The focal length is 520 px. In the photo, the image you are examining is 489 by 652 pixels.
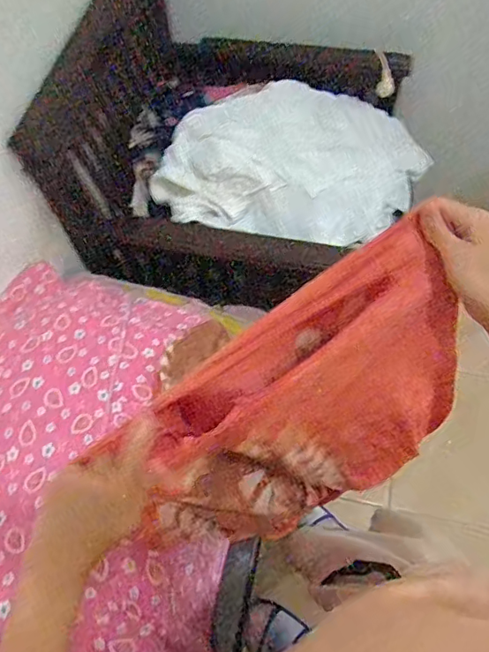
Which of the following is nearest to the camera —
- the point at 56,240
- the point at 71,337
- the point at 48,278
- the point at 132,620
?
the point at 132,620

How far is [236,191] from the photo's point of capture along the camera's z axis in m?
1.024

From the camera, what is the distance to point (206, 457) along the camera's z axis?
1.607 ft

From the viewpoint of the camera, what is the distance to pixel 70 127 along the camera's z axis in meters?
1.013

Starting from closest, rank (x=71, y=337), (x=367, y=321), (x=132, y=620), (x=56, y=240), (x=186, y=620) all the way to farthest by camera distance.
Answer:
(x=367, y=321) → (x=132, y=620) → (x=186, y=620) → (x=71, y=337) → (x=56, y=240)

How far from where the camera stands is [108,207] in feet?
3.544

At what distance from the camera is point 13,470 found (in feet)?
2.277

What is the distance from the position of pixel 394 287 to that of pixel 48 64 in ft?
2.919

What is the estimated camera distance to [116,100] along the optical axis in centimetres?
108.0

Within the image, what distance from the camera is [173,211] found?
1051 millimetres

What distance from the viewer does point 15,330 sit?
80.5 cm

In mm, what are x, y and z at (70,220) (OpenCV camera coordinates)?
(-362, -220, 1063)

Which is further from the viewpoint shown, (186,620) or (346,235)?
(346,235)

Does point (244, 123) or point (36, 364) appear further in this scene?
point (244, 123)

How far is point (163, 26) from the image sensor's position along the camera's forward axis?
116.7cm

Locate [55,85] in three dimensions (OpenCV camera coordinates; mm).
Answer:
(-373, -475, 1000)

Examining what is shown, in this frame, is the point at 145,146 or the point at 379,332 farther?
the point at 145,146

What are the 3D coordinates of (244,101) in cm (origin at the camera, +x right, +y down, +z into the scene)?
(-0.1, -51.7, 117.1)

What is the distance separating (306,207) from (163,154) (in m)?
0.325

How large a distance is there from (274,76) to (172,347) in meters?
0.819

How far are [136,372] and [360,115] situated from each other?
86.8cm

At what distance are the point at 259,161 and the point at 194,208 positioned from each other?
16.9 centimetres

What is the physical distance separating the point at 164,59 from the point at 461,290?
0.998 m
